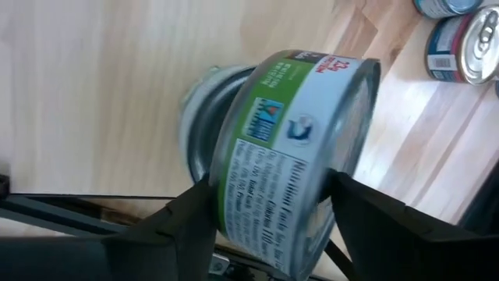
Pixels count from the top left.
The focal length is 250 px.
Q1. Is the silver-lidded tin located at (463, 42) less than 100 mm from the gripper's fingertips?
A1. No

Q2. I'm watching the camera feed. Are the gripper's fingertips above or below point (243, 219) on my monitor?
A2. Above

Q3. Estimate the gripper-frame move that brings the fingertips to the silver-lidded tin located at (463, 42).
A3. Right by 219 mm, up by 65 mm and forward by 196 mm

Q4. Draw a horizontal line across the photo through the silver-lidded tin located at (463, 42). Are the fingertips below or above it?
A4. Below

